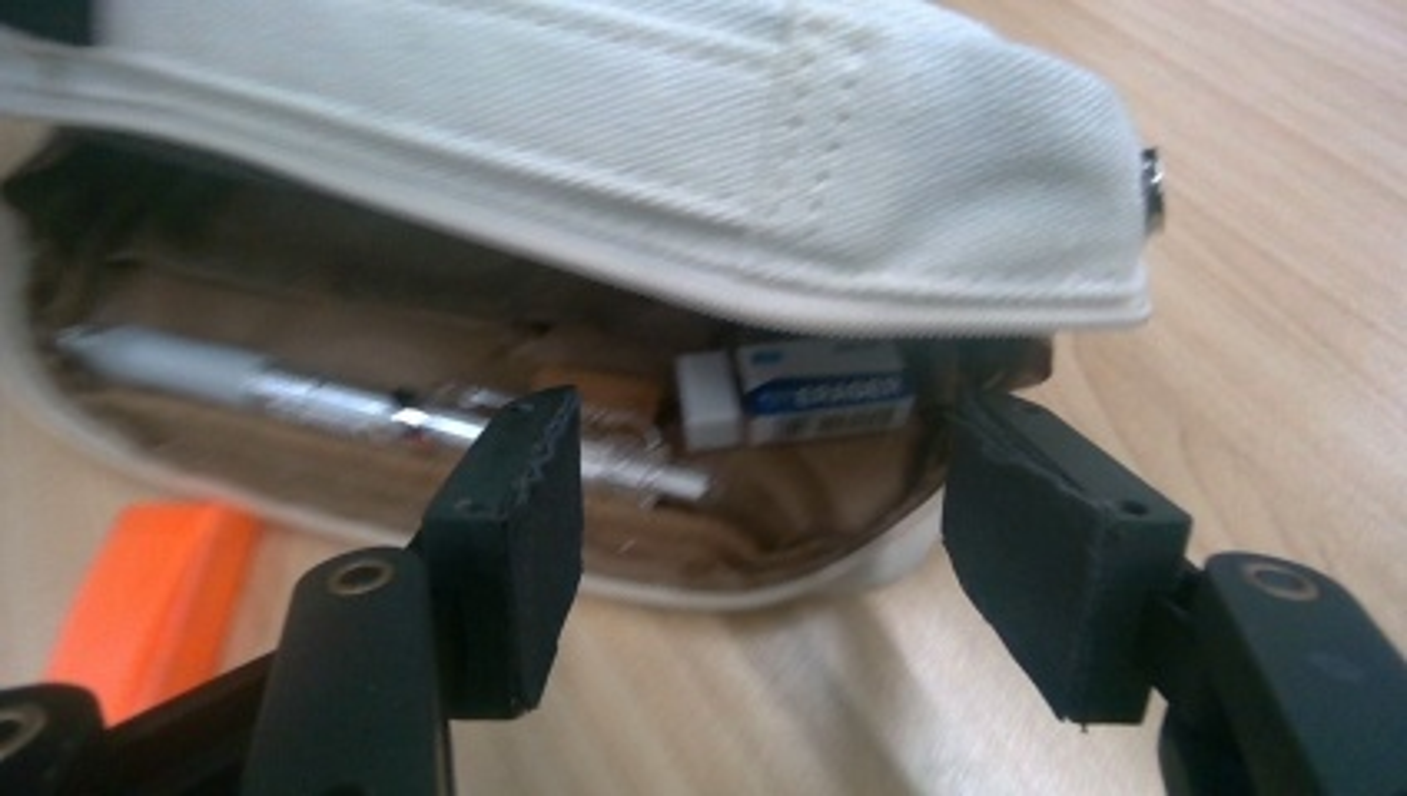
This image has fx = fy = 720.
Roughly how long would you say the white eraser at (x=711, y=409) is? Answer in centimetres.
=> 1.9 cm.
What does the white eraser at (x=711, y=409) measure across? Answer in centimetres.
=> Around 1.1 cm, I'd say.
